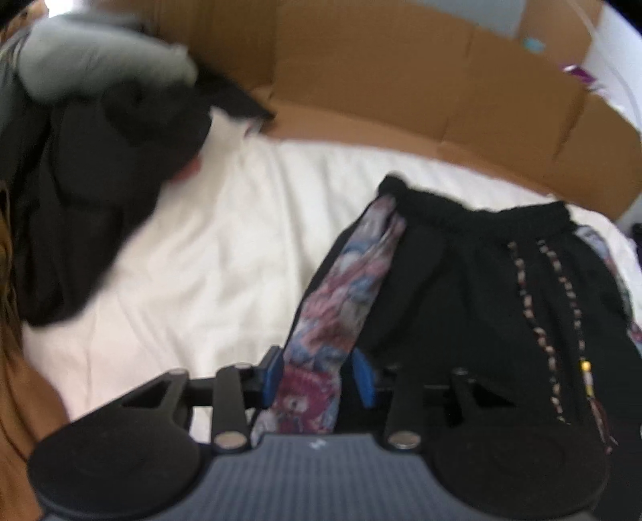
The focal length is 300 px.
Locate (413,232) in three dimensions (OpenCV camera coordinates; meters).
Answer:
(0.083, -0.040, 0.248)

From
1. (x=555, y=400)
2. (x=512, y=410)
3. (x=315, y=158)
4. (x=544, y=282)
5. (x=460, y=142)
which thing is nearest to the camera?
(x=512, y=410)

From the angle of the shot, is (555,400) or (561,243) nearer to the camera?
(555,400)

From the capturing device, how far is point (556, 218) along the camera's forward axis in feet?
0.905

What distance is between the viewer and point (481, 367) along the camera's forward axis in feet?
0.604

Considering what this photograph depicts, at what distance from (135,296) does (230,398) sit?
16.9 cm

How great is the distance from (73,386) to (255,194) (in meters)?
0.232

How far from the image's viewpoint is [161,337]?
0.188 meters

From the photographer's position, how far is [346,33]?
0.328 metres

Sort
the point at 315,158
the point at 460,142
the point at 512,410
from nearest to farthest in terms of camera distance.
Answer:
the point at 512,410, the point at 315,158, the point at 460,142

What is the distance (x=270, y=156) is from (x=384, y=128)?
0.753 ft

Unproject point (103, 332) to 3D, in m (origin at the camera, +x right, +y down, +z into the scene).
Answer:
(-0.161, 0.040, 0.181)

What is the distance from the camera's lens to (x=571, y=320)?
214 mm

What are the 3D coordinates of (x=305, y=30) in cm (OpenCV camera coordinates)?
(-1.9, -37.9, 33.5)

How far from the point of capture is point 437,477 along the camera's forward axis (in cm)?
4.5

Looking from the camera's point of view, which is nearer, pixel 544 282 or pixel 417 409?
pixel 417 409

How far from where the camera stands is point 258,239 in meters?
0.243

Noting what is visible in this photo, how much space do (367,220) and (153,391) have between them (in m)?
0.202

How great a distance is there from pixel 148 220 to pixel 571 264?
1.425 feet

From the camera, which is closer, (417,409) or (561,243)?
(417,409)

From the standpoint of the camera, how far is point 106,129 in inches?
7.55

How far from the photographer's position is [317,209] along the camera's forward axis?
0.273m

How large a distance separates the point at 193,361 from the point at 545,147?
57.3 cm
